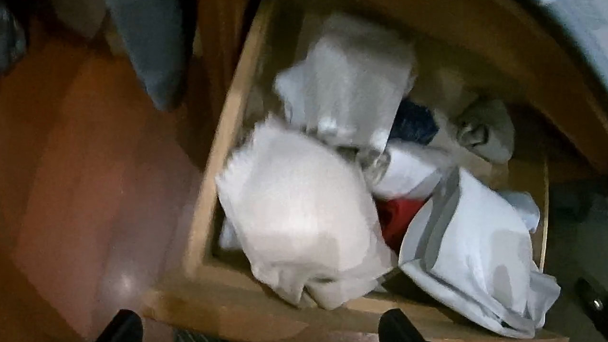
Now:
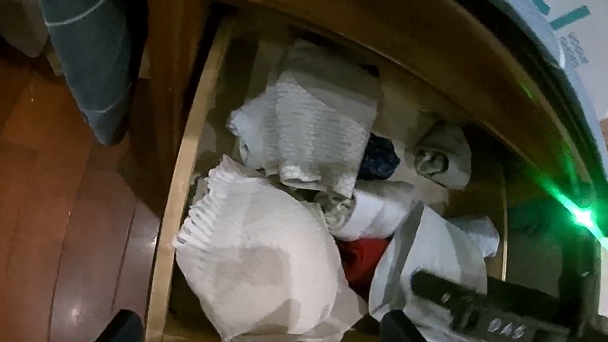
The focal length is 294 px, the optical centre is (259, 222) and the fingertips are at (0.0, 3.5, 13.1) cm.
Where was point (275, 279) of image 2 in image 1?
[308, 219]
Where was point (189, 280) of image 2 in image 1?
[228, 213]
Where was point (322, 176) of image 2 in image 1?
[358, 131]
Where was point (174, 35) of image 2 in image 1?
[220, 8]
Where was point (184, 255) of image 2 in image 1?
[225, 192]
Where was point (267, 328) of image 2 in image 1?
[297, 262]
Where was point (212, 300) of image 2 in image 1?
[247, 232]
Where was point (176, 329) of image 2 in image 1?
[212, 260]
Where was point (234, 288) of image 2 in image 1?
[268, 224]
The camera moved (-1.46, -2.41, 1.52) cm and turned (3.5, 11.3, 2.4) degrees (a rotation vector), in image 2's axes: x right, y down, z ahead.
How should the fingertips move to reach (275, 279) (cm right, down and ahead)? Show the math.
Match in image 1: (308, 219)
Lens distortion: small
With the camera's turn undone = (308, 219) rotated by (-3.5, -11.3, -2.4) degrees = (250, 236)
Parallax in y = 236 - 279 = -43 px
Pixels from centre = 236 - 222 = 14 px
Depth = (focal length * move down - pixels from centre * move ahead) / parallax = (294 * (-2.41) - 14 * 1.52) / (-43) = (-708.54 - 21.28) / (-43) = -729.82 / (-43) = 17.0 cm
Right of the camera = (x - centre x) * depth / focal length = (275 - 259) * 17.0 / 294 = 0.9 cm
Down from the camera = (y - centre y) * depth / focal length = (279 - 222) * 17.0 / 294 = 3.3 cm
Offset = (right, down, depth) - fingertips = (0.9, 3.3, 17.0) - (0.0, 3.5, 13.1) = (0.9, -0.2, 3.9) cm
Would the fingertips close on that exact spot? no
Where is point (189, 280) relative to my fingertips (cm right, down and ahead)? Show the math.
Match in image 1: (228, 213)
Lens distortion: small
With the camera's turn undone = (228, 213) rotated by (-3.5, -11.3, -2.4) degrees = (167, 234)
Parallax in y = 234 - 280 = -46 px
Pixels from centre = 234 - 222 = 12 px
Depth = (focal length * move down - pixels from centre * move ahead) / parallax = (294 * (-2.41) - 12 * 1.52) / (-46) = (-708.54 - 18.24) / (-46) = -726.78 / (-46) = 15.8 cm
Right of the camera ≈ -3.9 cm
Down from the camera ≈ 3.3 cm
Offset = (right, down, depth) - fingertips = (-3.9, 3.3, 15.8) - (0.0, 3.5, 13.1) = (-3.9, -0.2, 2.7) cm
Would the fingertips close on that exact spot? no
